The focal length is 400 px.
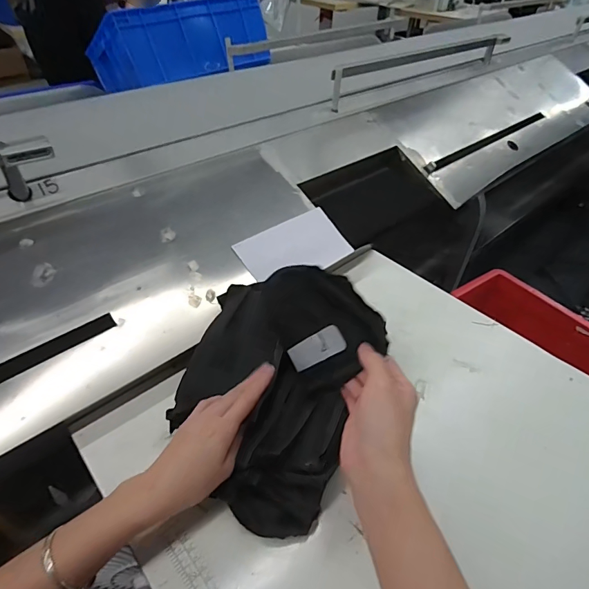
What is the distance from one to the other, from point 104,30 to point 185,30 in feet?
0.784

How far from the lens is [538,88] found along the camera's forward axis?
1548 mm

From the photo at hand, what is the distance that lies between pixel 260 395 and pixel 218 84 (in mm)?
1184

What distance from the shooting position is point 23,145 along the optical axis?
0.613 meters

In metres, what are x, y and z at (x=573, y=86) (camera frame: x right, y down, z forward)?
(1.141, -0.850, 1.628)

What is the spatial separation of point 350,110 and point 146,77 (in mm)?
691

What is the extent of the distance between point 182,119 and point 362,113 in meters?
0.564

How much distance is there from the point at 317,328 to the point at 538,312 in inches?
38.72

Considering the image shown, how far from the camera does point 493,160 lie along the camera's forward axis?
1168 mm

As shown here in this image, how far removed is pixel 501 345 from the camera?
0.548m

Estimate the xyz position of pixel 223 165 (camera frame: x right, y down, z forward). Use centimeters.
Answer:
(-14.8, -26.8, 82.8)

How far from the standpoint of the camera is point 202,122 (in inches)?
51.03

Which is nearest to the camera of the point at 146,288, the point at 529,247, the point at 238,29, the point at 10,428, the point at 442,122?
the point at 10,428

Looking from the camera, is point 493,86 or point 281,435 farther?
point 493,86

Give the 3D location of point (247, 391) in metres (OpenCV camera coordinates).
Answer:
(-0.048, 0.098, 0.401)

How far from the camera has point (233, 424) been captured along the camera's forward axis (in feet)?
1.241

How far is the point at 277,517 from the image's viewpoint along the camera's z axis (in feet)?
1.197

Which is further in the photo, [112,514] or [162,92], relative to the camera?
[162,92]

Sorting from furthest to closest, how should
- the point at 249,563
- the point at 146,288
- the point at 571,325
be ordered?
the point at 571,325, the point at 146,288, the point at 249,563

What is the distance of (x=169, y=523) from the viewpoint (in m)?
0.375

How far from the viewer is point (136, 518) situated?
324 mm

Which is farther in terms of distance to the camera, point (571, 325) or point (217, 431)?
point (571, 325)
